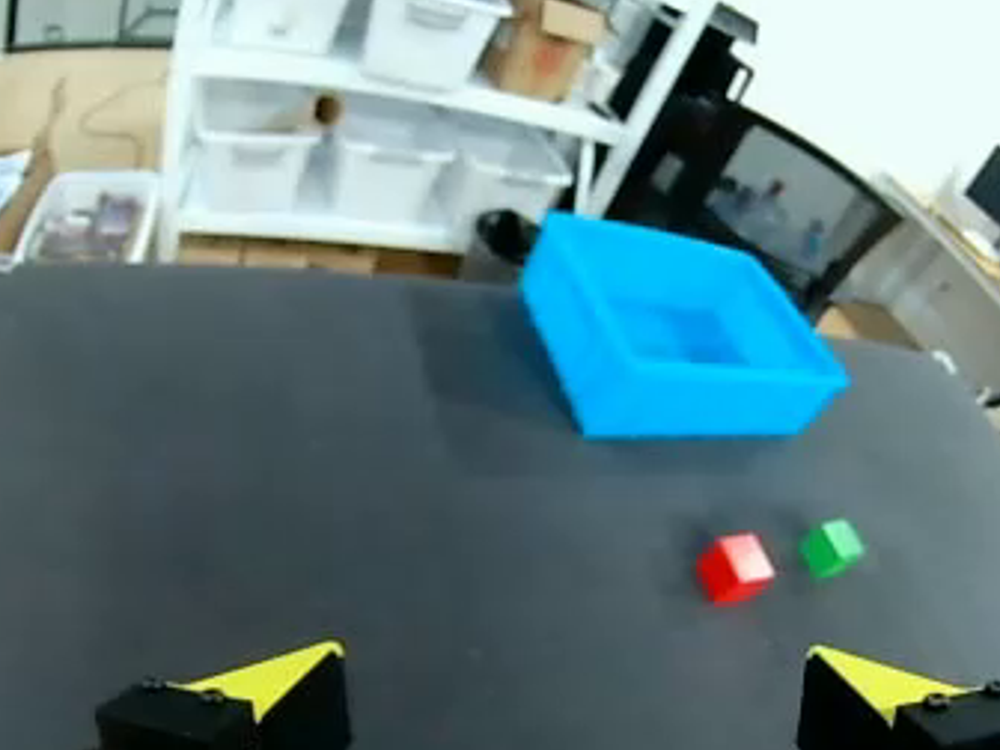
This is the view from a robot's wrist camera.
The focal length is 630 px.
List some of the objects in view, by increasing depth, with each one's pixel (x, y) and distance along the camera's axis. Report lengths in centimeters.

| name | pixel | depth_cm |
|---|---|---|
| red cube | [733, 569] | 34.8 |
| green cube | [834, 546] | 40.1 |
| blue plastic bin | [644, 331] | 52.7 |
| white storage shelf | [340, 69] | 110.5 |
| clear plastic storage box | [254, 144] | 116.4 |
| clear plastic storage box | [391, 159] | 135.0 |
| cardboard box | [257, 251] | 138.9 |
| cardboard box | [334, 257] | 149.3 |
| clear plastic storage box | [513, 168] | 153.1 |
| cardboard box | [415, 263] | 166.4 |

